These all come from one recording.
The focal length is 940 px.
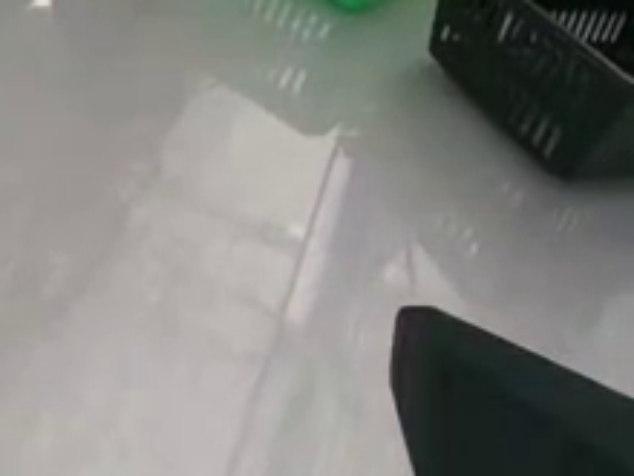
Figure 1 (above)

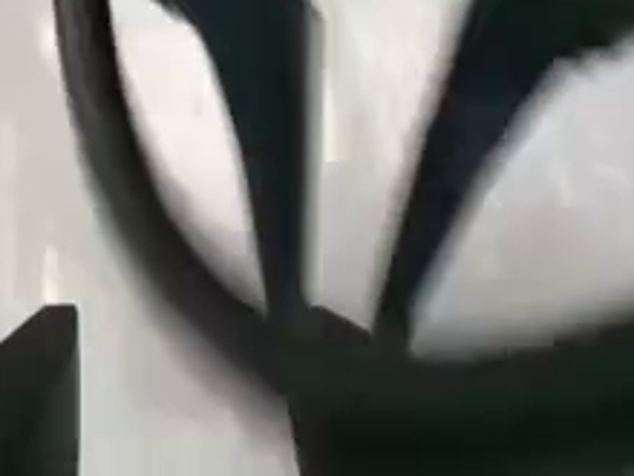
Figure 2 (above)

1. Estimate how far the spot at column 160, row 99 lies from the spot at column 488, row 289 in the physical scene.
4.6in
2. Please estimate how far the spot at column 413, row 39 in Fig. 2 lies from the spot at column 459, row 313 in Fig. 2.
3.8in
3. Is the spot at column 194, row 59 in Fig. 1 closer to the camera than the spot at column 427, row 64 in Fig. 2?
no
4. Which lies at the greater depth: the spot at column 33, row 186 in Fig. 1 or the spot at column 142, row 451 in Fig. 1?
the spot at column 33, row 186 in Fig. 1
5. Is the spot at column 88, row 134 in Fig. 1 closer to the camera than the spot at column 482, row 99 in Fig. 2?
no
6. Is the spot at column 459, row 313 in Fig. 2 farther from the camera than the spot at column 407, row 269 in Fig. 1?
no
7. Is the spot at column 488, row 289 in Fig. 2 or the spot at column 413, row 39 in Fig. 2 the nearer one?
the spot at column 488, row 289 in Fig. 2
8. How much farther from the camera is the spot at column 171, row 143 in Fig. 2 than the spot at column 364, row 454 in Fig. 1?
1.9in
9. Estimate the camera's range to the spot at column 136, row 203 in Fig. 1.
11.1in
